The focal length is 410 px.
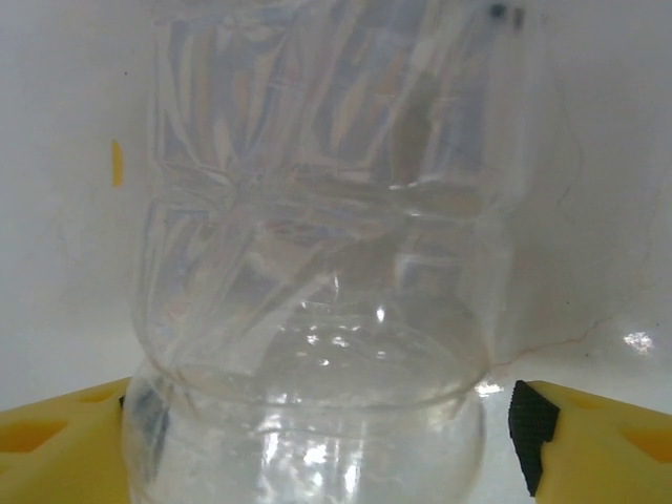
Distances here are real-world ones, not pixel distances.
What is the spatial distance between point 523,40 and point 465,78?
14mm

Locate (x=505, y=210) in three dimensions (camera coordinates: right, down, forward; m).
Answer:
(0.040, -0.010, 0.097)

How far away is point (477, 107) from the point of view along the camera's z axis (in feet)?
0.303

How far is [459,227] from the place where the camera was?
0.099 metres

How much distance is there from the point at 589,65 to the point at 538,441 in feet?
0.259

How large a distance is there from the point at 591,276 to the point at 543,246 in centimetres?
1.3

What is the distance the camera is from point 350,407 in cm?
10.5

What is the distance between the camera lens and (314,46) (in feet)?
0.313

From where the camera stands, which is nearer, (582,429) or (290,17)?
(582,429)

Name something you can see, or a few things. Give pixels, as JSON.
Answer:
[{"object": "clear unlabelled plastic bottle", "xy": [316, 264]}]

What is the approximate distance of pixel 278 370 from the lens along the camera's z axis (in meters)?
0.108

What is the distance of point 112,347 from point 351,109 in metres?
0.100

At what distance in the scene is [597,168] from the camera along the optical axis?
91 mm

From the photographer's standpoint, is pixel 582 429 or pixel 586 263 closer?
pixel 582 429

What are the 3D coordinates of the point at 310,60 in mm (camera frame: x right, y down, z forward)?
(-6, -45, 96)

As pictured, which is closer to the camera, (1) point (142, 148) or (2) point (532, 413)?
(2) point (532, 413)

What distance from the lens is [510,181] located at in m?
0.095

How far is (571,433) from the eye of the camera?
0.071 m
